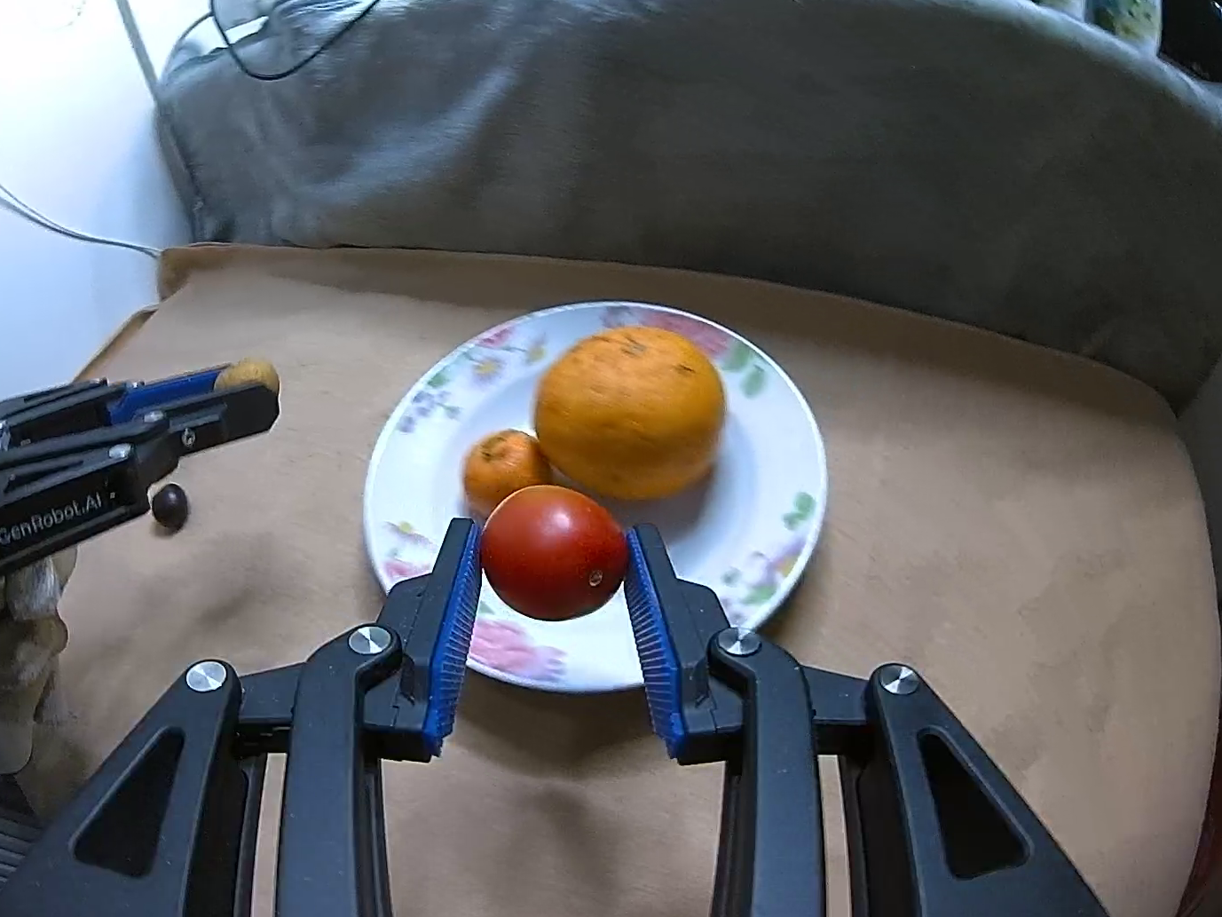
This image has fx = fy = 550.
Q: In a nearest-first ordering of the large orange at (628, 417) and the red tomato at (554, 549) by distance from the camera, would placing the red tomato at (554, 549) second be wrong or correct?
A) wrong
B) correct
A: A)
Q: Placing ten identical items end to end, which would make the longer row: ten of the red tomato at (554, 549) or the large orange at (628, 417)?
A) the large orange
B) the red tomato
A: A)
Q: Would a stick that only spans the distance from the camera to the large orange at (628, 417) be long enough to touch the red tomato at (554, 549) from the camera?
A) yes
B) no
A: A)
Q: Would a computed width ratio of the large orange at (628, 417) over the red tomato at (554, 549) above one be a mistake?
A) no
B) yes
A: A)
